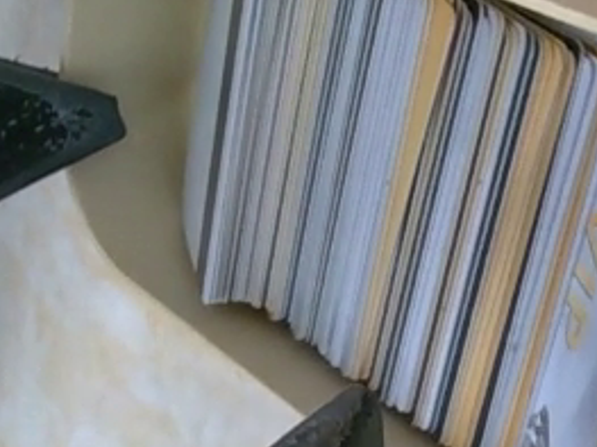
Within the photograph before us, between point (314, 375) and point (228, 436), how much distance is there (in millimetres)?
97

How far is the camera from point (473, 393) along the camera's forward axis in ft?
0.61

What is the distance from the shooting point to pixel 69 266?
1.212 ft

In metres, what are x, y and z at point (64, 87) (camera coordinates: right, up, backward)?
(-0.053, 0.032, -0.258)

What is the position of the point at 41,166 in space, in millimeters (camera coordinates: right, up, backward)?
(-59, 13, -260)

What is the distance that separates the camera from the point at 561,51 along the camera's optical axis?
0.531ft

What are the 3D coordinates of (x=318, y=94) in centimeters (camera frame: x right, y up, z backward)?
(0.5, 2.6, -20.8)

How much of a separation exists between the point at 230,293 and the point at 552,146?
10.0 centimetres

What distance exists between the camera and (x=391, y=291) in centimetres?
20.0

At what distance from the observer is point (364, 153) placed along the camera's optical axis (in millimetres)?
200

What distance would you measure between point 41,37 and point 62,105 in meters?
0.11

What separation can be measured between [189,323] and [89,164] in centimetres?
5.3

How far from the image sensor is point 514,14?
0.17m

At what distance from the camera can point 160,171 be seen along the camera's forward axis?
27.4 cm

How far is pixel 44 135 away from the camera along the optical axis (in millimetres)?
259

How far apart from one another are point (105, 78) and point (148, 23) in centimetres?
1.7

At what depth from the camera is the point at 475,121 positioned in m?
0.18
